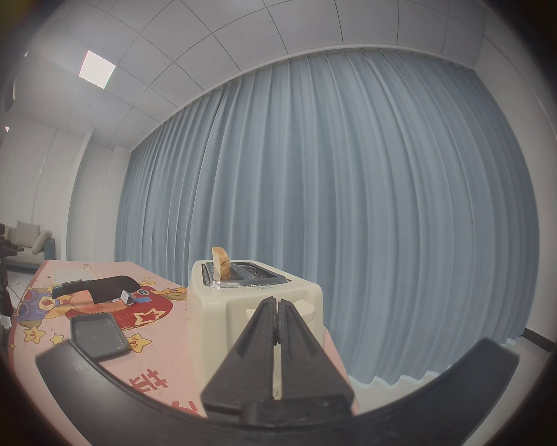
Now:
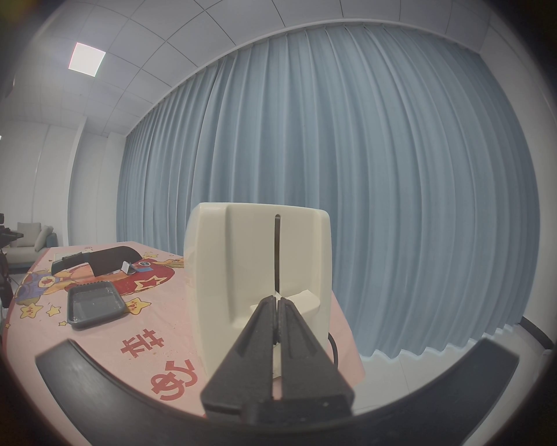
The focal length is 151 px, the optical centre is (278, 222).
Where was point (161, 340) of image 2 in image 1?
[165, 381]
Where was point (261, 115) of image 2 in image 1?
[263, 142]
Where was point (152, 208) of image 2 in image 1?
[152, 226]
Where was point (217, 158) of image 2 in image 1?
[218, 183]
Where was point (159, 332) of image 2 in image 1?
[162, 373]
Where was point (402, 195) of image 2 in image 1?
[401, 224]
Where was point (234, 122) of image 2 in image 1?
[236, 147]
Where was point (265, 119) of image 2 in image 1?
[266, 146]
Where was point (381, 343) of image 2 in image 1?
[380, 370]
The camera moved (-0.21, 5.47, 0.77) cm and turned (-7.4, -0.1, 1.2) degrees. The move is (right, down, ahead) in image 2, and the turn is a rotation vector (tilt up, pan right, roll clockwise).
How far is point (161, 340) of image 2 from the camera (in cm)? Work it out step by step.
Match in image 1: (165, 381)
Lens distortion: too large to triangulate
Estimated depth ≈ 12.5 cm
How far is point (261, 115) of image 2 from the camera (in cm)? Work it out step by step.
Match in image 1: (263, 142)
Lens distortion: too large to triangulate
Estimated depth ≈ 92.9 cm
